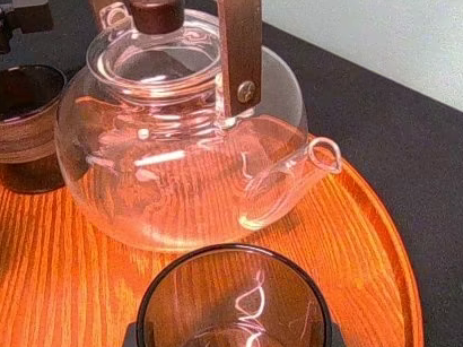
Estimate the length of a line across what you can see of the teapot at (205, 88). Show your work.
Physical size ≈ 12.6 cm
Endpoints: (67, 88), (299, 88)
Size in the image = 299 - 67 = 232 px
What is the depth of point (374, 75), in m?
0.37
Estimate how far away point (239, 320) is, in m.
0.20
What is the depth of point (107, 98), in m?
0.22
